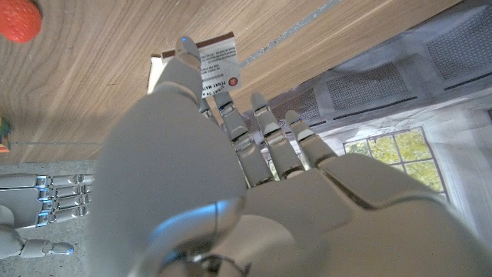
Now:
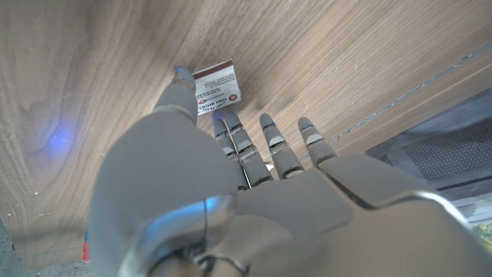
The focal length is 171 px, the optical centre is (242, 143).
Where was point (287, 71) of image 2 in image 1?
out of view
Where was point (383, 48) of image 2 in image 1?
out of view
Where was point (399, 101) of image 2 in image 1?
[321, 13]
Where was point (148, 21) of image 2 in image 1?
out of view
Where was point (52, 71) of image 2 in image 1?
out of view
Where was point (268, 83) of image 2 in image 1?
out of view
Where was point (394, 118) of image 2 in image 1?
[320, 43]
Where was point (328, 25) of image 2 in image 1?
out of view
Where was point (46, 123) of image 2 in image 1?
out of view
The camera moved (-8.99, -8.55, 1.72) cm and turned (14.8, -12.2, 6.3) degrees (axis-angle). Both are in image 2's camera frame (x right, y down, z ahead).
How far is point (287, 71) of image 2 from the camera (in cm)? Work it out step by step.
Match in image 1: out of view, so can't triangulate
Estimated depth ≈ 17.1 cm
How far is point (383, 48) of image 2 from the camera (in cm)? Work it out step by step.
Match in image 1: out of view, so can't triangulate
Estimated depth ≈ 18.5 cm
